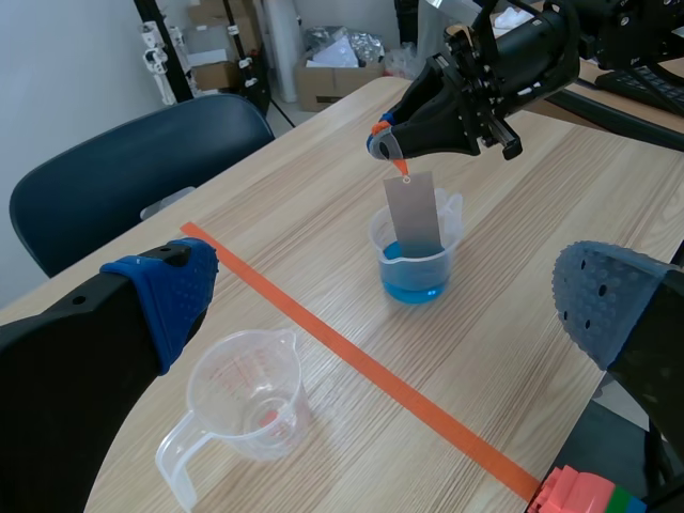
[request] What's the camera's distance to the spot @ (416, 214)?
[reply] 414 mm
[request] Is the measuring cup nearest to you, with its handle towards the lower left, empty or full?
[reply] That measuring cup looks empty.
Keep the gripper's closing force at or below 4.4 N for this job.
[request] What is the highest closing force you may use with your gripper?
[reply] The highest closing force allowed is 4.4 N.
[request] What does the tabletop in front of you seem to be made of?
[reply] The tabletop seems to be made of light wood or a wood-look laminate.
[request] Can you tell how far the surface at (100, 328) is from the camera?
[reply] 79 mm
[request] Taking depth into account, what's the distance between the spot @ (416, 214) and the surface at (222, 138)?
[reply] 471 mm
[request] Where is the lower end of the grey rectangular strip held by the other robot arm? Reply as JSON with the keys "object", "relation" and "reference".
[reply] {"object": "lower end of the grey rectangular strip", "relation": "in", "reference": "clear plastic cup"}
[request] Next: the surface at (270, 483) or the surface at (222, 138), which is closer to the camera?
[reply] the surface at (270, 483)
